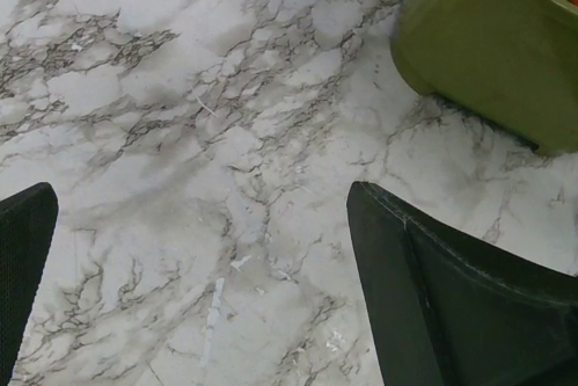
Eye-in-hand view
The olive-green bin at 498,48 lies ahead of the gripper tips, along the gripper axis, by 9 in.
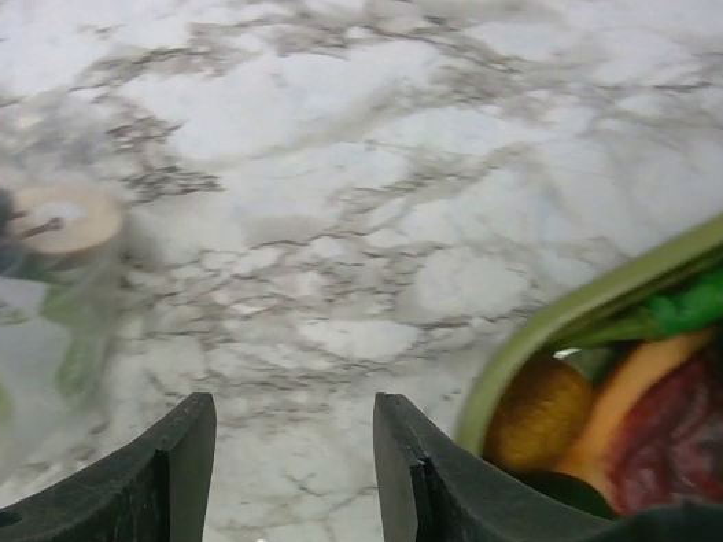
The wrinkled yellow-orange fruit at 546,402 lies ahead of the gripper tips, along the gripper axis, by 3 in.
